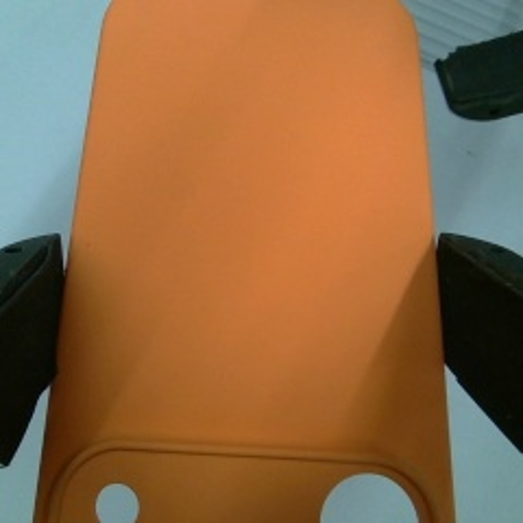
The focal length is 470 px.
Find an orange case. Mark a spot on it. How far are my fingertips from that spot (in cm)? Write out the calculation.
Where the fingertips would meet: pixel (260, 270), depth ≈ 11.2 cm
Orange case: pixel (247, 388), depth ≈ 8.3 cm
Forward = object depth - fingertip depth = 8.3 - 11.2 = -2.9 cm
Right of the fingertips ≈ -0.5 cm
Down from the fingertips ≈ 2.0 cm
Total distance = sqrt(forward^2 + right^2 + down^2) = sqrt((-2.9)^2 + (-0.5)^2 + 2.0^2) = 3.6 cm
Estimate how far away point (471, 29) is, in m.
0.268
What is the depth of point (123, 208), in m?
0.092
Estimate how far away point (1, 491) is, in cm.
19.5
